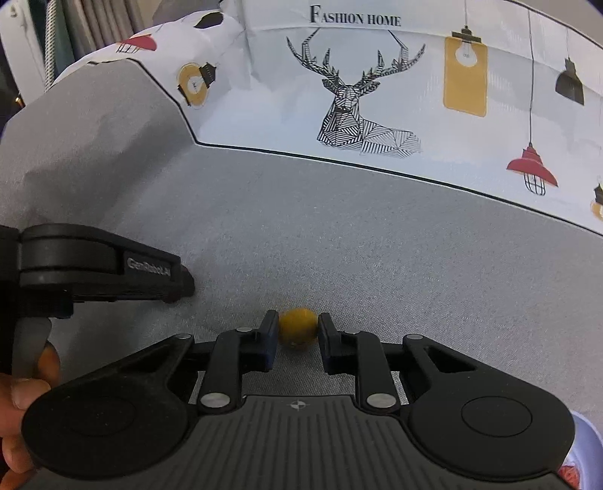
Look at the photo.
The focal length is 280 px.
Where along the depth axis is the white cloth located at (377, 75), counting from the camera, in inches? Roughly 12.1 in
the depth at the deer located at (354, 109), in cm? Roughly 32.4 cm
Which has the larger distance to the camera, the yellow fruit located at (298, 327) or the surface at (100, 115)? The surface at (100, 115)
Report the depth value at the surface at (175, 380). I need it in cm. Roughly 6.9 cm
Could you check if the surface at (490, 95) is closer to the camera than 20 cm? Nope
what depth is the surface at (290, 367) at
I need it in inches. Roughly 6.7 in
